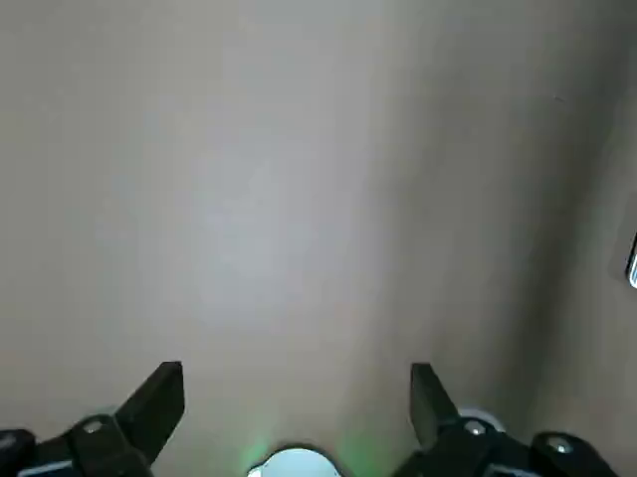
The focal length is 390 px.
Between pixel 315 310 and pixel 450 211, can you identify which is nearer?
pixel 450 211

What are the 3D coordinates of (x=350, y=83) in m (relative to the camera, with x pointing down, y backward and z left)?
(-0.229, -0.549, -0.044)

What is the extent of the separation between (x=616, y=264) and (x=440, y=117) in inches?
14.28

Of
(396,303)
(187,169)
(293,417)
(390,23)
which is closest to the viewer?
(390,23)

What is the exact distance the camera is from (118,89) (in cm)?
56.2

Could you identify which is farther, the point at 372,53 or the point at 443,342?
the point at 443,342

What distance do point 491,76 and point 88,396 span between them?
845 mm

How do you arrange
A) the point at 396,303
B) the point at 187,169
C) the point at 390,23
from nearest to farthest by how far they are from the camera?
1. the point at 390,23
2. the point at 187,169
3. the point at 396,303

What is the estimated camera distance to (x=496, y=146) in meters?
0.562

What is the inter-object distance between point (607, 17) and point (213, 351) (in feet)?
2.502

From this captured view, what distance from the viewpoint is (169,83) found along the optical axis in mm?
557

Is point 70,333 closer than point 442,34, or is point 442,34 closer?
point 442,34

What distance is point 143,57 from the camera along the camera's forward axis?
55.0 centimetres

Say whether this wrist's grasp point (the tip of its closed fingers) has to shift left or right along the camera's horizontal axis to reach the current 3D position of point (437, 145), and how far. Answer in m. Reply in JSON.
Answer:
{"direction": "right", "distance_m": 0.180}

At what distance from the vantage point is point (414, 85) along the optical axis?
0.546 meters

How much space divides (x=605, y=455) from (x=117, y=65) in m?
1.025

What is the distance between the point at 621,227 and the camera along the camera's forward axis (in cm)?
58.3

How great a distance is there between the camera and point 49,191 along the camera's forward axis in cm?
60.0

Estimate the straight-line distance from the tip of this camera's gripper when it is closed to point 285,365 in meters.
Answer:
0.528

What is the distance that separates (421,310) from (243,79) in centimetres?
44.7

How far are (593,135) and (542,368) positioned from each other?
0.377 m

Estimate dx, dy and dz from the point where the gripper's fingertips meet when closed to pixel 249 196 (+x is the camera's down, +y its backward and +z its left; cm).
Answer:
(-12.4, -43.6, 10.0)

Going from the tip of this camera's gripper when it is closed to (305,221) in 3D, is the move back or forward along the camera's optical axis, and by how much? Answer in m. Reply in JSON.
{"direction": "forward", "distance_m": 0.442}

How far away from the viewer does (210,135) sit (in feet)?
1.879

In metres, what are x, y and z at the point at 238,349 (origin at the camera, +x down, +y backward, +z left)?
(0.179, -0.654, 0.139)

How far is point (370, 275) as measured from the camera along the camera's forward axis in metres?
0.615

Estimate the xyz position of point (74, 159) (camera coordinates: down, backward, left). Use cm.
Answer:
(-13.0, -58.7, 37.8)
